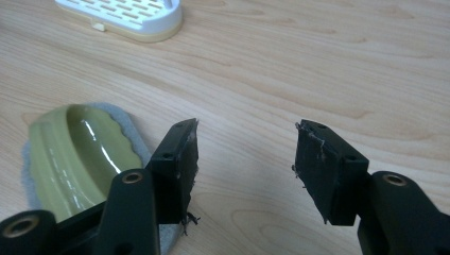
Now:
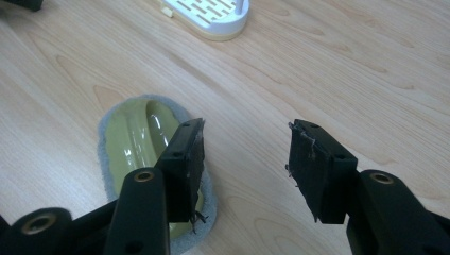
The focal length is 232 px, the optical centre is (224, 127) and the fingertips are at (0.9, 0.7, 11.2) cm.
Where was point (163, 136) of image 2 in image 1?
[99, 140]
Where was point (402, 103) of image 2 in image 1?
[360, 56]
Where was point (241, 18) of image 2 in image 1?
[173, 11]
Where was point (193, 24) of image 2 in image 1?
[126, 30]
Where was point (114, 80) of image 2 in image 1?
[45, 103]
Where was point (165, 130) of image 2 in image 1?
[100, 134]
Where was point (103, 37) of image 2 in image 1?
[30, 64]
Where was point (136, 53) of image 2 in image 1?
[69, 72]
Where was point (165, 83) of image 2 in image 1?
[104, 93]
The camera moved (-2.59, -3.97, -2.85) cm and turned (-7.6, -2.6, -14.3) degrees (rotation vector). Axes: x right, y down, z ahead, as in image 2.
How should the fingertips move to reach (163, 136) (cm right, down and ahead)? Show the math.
In image 1: (99, 140)
Lens distortion: small
With the camera's turn undone = (99, 140) rotated by (7.6, 2.6, 14.3) degrees = (115, 80)
Parallax in y = 80 - 136 = -56 px
Pixels from centre = 80 - 127 = -47 px
Depth = (focal length * move down - pixels from centre * move ahead) / parallax = (232 * (-3.97) - (-47) * (-2.85)) / (-56) = (-921.04 - 133.95) / (-56) = -1054.99 / (-56) = 18.8 cm
Right of the camera = (x - centre x) * depth / focal length = (163 - 224) * 18.8 / 232 = -4.9 cm
Down from the camera = (y - centre y) * depth / focal length = (136 - 127) * 18.8 / 232 = 0.7 cm
From the fingertips = (right, down, depth) - fingertips = (-4.9, 0.7, 18.8) - (0.9, 0.7, 11.2) = (-5.8, 0.0, 7.6) cm
Between the fingers? no
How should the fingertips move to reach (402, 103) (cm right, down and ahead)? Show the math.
In image 1: (360, 56)
Lens distortion: small
With the camera's turn undone = (360, 56) rotated by (7.6, 2.6, 14.3) degrees = (399, 59)
Parallax in y = 59 - 103 = -44 px
Pixels from centre = 59 - 127 = -68 px
Depth = (focal length * move down - pixels from centre * move ahead) / parallax = (232 * (-3.97) - (-68) * (-2.85)) / (-44) = (-921.04 - 193.8) / (-44) = -1114.84 / (-44) = 25.3 cm
Right of the camera: about 19.7 cm
Down from the camera: about -2.6 cm
From the fingertips = (right, down, depth) - fingertips = (19.7, -2.6, 25.3) - (0.9, 0.7, 11.2) = (18.8, -3.3, 14.1) cm
Between the fingers? no
